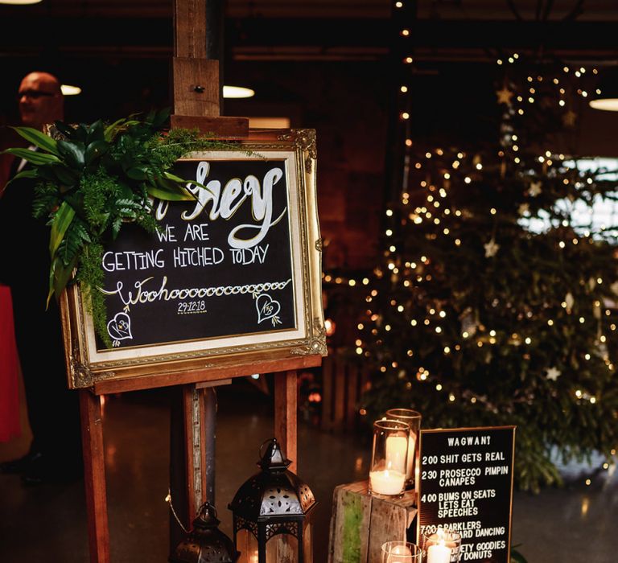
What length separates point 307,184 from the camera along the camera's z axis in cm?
235

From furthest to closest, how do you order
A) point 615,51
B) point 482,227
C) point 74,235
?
point 615,51 > point 482,227 > point 74,235

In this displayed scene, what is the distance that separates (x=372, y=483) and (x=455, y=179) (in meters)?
2.25

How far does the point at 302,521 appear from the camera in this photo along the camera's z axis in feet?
6.87

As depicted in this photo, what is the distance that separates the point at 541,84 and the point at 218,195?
8.76 ft

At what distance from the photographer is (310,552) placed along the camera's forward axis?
7.47 ft

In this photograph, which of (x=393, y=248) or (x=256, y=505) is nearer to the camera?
(x=256, y=505)

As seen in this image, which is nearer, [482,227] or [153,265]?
[153,265]

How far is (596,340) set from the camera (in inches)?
158

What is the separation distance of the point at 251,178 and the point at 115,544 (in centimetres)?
195

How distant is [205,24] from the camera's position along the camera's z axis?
7.43 ft

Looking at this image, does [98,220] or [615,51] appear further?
[615,51]

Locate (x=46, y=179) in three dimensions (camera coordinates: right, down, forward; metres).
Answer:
(-0.70, -0.27, 1.95)

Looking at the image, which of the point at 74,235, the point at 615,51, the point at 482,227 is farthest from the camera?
the point at 615,51

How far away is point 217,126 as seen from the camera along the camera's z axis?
86.5 inches

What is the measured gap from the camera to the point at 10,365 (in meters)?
3.60

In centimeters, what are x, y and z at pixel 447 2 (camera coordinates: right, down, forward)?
(118, -236, 623)

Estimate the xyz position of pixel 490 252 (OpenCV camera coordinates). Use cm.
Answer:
(97, -16, 392)

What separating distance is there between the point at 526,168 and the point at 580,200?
406 mm

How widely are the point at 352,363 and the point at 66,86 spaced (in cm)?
370

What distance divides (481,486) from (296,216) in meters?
1.10

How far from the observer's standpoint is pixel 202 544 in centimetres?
200

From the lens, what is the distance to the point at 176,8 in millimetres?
2180
